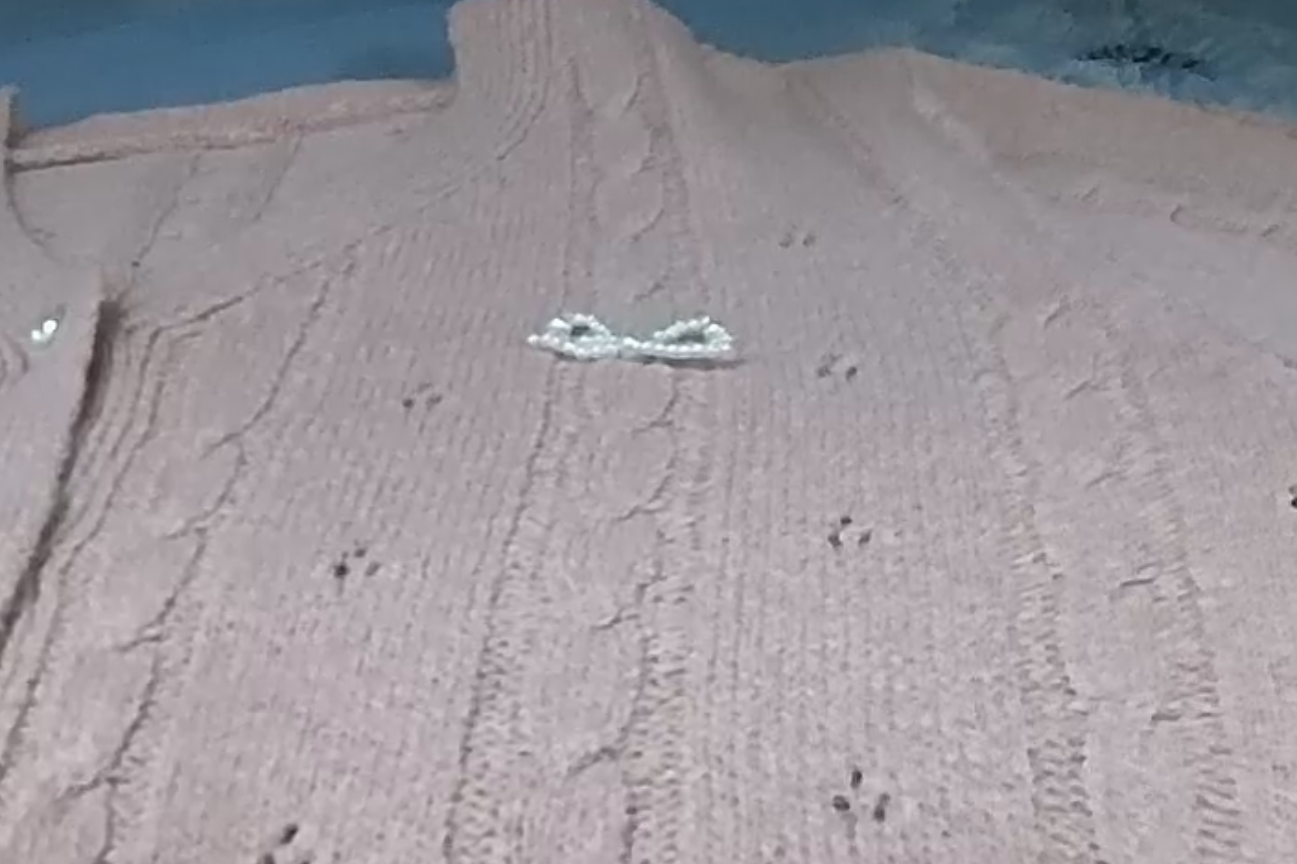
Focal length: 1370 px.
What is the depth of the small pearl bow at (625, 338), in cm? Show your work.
True span ≈ 3.7 cm
Opposite edges: (529, 338), (732, 338)
Apparent span = 732 − 529 = 203 px
Depth = focal length × true span / apparent span = 1370 × 3.7 / 203 = 25.0 cm
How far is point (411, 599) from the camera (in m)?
0.18
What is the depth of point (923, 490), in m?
0.20
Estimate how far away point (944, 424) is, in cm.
21.8
